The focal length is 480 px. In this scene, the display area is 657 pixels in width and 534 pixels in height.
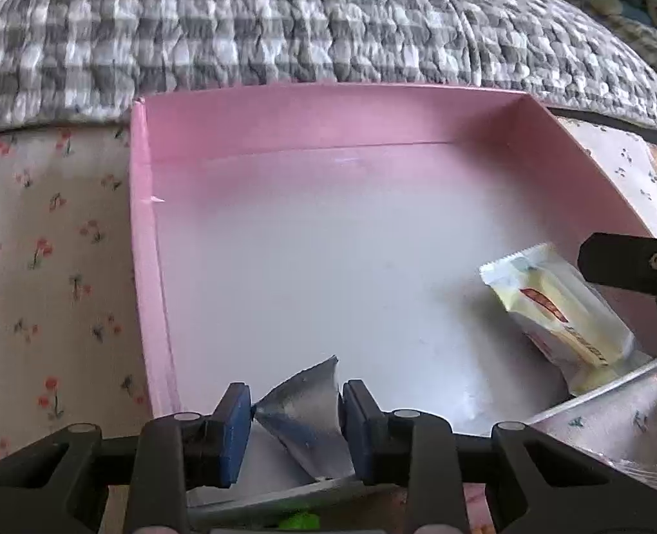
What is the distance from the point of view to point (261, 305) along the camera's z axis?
0.670ft

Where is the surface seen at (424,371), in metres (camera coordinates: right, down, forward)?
(0.041, 0.044, 0.196)

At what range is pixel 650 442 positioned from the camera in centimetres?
18.8

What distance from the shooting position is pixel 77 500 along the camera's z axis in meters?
0.066

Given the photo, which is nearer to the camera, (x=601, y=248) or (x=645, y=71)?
(x=601, y=248)

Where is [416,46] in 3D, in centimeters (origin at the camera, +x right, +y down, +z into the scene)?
(6.1, -15.0, 29.8)

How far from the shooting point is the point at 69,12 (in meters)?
0.237

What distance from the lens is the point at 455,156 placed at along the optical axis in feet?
0.962

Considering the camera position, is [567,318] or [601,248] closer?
[601,248]

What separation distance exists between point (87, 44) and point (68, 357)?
186 millimetres

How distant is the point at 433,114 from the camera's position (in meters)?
0.278

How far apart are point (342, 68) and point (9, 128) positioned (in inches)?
8.38

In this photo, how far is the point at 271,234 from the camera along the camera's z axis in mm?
231

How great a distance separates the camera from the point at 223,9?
0.267 m

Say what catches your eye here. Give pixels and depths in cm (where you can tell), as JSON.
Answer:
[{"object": "silver snack packet", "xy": [306, 419], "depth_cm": 14.1}, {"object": "checked blanket", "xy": [236, 10], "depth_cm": 26.9}, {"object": "pale yellow snack packet", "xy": [558, 319], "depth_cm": 20.3}, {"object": "pink open box", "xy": [145, 236]}]

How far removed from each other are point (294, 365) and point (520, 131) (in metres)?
0.221

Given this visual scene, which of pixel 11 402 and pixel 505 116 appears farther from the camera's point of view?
pixel 505 116
